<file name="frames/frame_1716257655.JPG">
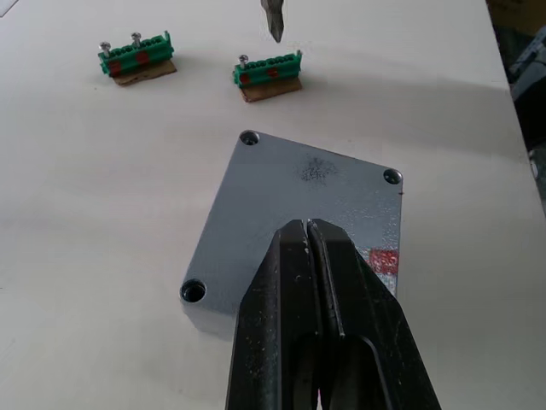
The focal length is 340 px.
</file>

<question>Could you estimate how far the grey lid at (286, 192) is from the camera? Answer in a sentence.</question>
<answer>The camera is 12.9 centimeters from the grey lid at (286, 192).</answer>
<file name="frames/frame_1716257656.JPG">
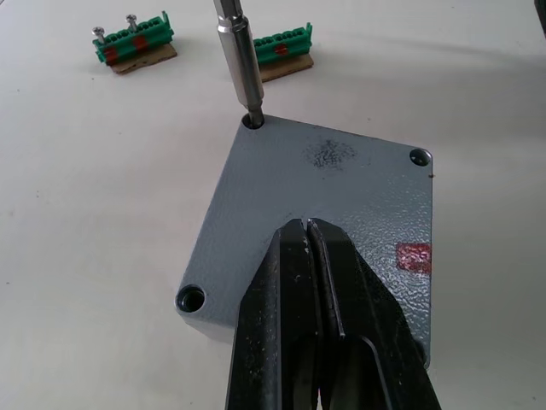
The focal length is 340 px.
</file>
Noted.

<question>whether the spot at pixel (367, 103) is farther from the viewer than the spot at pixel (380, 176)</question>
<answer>yes</answer>
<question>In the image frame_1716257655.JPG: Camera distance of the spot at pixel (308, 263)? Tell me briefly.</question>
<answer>Roughly 7.1 centimeters from the viewpoint.</answer>
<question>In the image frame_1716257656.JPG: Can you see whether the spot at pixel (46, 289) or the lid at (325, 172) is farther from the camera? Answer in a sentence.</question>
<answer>The spot at pixel (46, 289) is farther.</answer>
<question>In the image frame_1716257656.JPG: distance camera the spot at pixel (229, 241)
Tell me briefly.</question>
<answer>Approximately 10.4 centimeters.</answer>
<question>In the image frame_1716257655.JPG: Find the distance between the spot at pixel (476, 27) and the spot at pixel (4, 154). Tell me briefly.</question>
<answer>roughly 38.7 centimeters</answer>
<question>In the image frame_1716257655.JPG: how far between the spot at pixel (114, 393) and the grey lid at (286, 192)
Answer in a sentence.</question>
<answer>The distance is about 11.0 centimeters.</answer>
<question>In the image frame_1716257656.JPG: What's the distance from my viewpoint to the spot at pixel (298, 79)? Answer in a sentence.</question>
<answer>The spot at pixel (298, 79) sits about 21.2 centimeters away.</answer>
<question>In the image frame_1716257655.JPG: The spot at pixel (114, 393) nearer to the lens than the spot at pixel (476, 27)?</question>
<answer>yes</answer>
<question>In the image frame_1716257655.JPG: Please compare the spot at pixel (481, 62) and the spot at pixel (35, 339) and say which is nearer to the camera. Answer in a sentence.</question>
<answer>The spot at pixel (35, 339) is closer.</answer>
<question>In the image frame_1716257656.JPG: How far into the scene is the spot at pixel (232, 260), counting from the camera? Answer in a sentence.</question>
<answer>I'd say 10.1 centimeters.</answer>
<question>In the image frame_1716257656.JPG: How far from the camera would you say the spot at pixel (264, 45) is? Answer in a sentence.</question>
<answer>The spot at pixel (264, 45) sits about 20.0 centimeters away.</answer>
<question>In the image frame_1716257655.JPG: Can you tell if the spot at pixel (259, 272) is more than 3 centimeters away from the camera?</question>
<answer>yes</answer>
